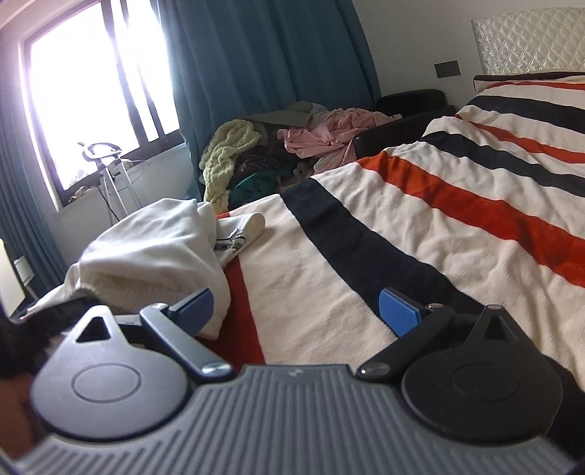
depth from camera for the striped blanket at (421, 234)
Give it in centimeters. Roughly 35.4 centimeters.
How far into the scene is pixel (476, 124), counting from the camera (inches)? Its depth is about 25.5 inches.
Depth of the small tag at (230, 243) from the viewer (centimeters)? Looks like 46.7 centimeters.
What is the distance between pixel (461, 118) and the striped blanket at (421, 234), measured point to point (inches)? approx 24.9 inches
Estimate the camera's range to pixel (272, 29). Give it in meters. It's roughly 1.439 meters from the lens.
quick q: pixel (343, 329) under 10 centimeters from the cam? No.
